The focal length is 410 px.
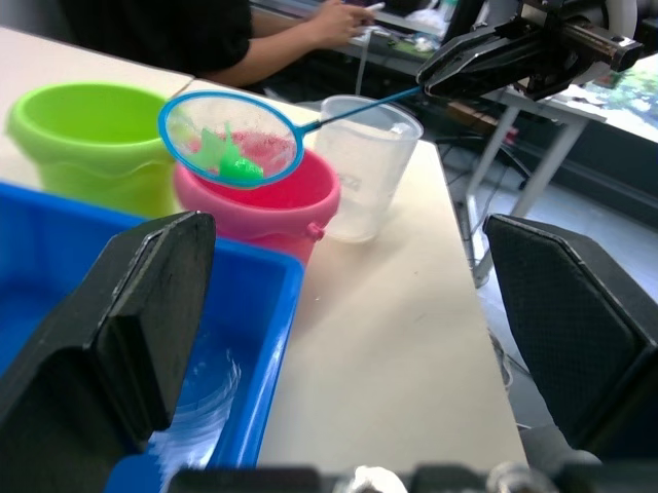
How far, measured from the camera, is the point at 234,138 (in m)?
0.25

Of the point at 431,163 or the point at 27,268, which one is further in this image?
the point at 431,163

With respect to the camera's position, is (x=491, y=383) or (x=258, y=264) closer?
(x=258, y=264)

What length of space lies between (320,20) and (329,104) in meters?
0.69

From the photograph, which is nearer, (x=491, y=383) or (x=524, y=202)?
(x=491, y=383)

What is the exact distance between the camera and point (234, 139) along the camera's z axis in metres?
0.24

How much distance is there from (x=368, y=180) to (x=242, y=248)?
0.524 ft

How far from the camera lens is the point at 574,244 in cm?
7.0

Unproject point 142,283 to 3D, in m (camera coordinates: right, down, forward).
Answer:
(-0.028, 0.006, 0.061)

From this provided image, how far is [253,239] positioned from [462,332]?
0.20 meters

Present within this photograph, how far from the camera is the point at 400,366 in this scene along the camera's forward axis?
0.29 metres

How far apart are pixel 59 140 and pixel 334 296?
217mm

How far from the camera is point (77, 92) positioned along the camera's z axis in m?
0.29

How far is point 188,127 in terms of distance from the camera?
230 mm

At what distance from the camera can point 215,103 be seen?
0.24 meters

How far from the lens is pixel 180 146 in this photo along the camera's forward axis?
22.2cm

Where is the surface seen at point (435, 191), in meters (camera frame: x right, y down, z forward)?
(0.139, -0.068, 0.517)
